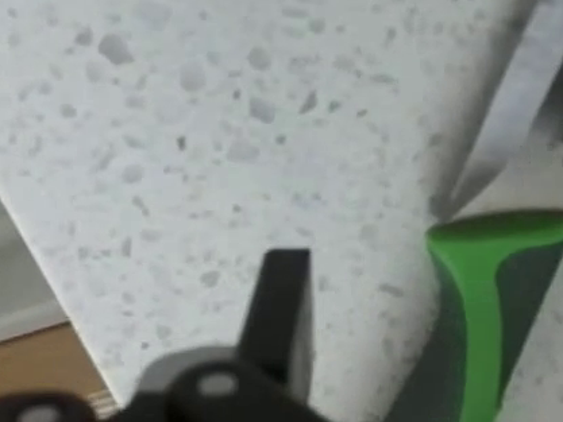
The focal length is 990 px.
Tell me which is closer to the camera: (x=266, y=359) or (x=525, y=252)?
(x=266, y=359)

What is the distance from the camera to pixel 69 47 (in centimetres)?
16.6

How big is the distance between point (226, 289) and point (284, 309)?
2.03 inches

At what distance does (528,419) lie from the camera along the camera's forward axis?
0.198 m

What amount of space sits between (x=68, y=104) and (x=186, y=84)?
20mm

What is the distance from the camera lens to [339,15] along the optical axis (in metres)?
0.161

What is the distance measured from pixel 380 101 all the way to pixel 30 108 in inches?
2.32

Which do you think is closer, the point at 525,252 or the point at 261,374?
the point at 261,374

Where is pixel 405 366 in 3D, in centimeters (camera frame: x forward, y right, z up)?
(19.4, 2.5, -3.0)

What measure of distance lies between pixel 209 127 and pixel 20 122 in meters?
0.032

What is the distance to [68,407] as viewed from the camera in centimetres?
11.3

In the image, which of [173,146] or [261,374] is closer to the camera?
[261,374]

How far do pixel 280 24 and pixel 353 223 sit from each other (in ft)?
0.128

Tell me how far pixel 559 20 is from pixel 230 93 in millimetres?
56

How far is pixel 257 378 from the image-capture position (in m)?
0.119

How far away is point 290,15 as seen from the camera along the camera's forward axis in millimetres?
161

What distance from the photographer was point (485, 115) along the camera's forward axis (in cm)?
16.8

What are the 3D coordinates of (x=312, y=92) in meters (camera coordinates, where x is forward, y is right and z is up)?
(0.167, 0.005, 0.020)

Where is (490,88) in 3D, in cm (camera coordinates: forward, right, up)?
(16.5, 3.6, 2.1)

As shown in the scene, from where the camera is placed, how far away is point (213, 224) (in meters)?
0.181

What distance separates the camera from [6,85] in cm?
17.0
